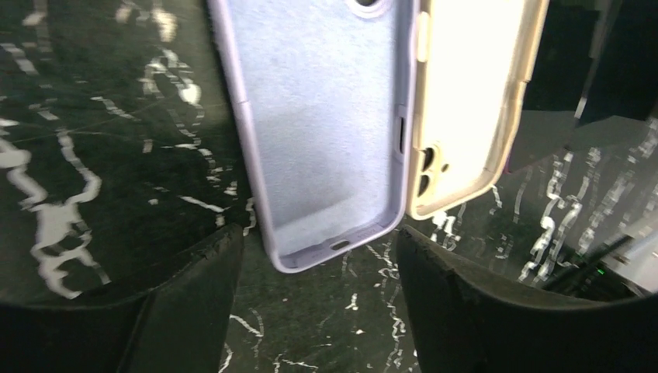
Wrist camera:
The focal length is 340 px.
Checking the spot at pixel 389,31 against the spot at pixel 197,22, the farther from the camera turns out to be the spot at pixel 389,31.
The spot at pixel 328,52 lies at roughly 13 cm from the camera.
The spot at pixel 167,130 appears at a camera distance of 12 cm.
